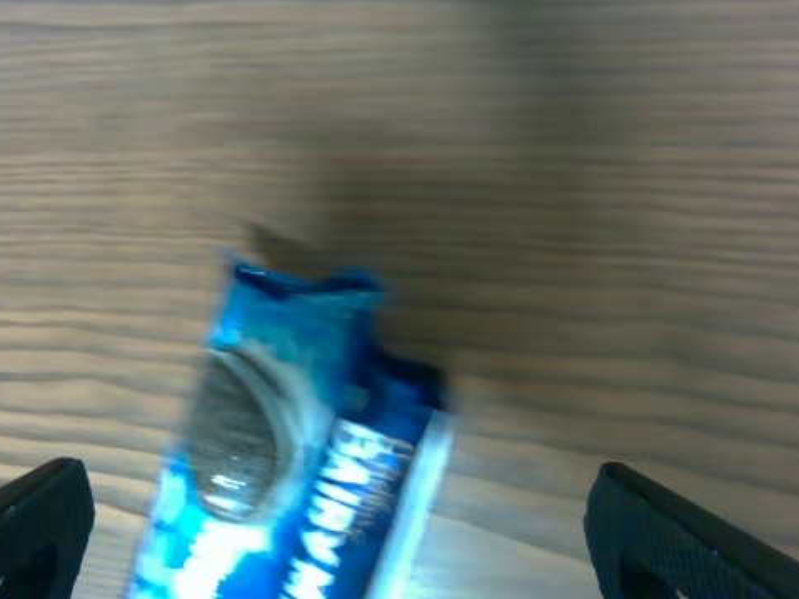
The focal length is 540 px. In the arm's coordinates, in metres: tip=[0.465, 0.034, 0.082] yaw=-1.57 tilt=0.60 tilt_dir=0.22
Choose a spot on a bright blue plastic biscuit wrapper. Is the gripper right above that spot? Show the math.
Bright blue plastic biscuit wrapper: at (306, 463)
Going straight down, the gripper lands at: (361, 444)
Offset right in the picture ≈ -0.015 m
Offset up in the picture ≈ -0.004 m
Picture right, in the arm's axes = (cos(yaw), sin(yaw)) = (cos(-1.57), sin(-1.57)) = (0.001, -1.000)
Picture up, in the arm's axes = (-sin(yaw), cos(yaw)) = (1.000, 0.001)
Move = offset right · picture right + offset up · picture up = -0.015 · (0.001, -1.000) + (-0.004) · (1.000, 0.001) = (-0.004, 0.015) m
Goal = tip + move = (0.465, 0.034) + (-0.004, 0.015) = (0.461, 0.049) m
Distance to move = √((-0.004)² + 0.015²) = 0.016 m
Lined up (within 0.02 m)? 0.016 < 0.02, so yes
